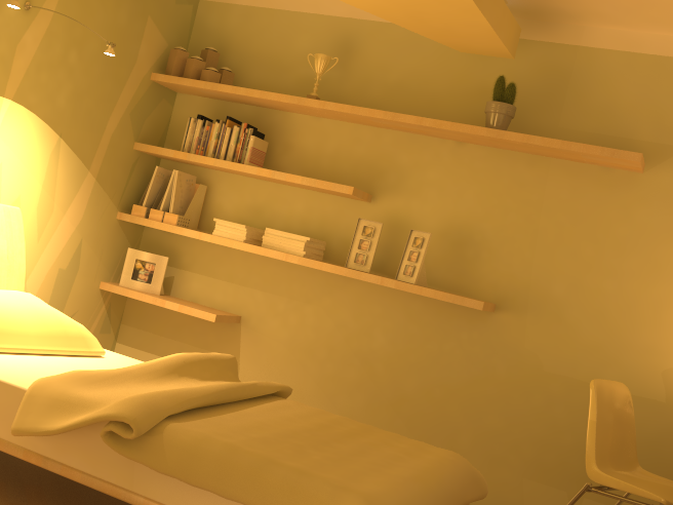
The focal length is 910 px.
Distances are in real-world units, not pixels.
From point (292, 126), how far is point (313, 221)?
55 centimetres

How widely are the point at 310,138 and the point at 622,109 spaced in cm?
160

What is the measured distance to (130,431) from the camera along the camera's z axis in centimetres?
257

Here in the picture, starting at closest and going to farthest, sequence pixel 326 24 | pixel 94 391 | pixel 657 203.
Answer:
pixel 94 391
pixel 657 203
pixel 326 24

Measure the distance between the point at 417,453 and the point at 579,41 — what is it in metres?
2.35

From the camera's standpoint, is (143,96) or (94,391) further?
(143,96)

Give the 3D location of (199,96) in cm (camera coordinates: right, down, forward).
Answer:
(-80, -90, 523)

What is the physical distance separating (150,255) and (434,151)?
1.65 meters

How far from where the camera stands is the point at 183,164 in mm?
5224

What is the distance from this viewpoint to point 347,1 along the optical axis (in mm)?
4103

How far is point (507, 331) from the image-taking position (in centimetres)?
451

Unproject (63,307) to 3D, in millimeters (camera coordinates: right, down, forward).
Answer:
(-1444, 291, 4733)

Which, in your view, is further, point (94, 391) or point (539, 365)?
point (539, 365)

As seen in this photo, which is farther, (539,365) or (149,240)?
(149,240)

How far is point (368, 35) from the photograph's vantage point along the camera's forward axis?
4.89 m

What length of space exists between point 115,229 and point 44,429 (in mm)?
2475

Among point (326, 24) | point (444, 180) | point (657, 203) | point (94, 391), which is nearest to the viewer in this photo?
point (94, 391)

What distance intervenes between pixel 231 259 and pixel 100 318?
0.82 m

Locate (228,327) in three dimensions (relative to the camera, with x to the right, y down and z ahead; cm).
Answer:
(-60, 42, 504)

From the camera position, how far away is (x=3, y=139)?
4.05 m

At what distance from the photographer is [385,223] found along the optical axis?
15.7ft

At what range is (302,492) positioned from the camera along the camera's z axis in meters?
2.45

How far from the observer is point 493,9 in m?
3.98
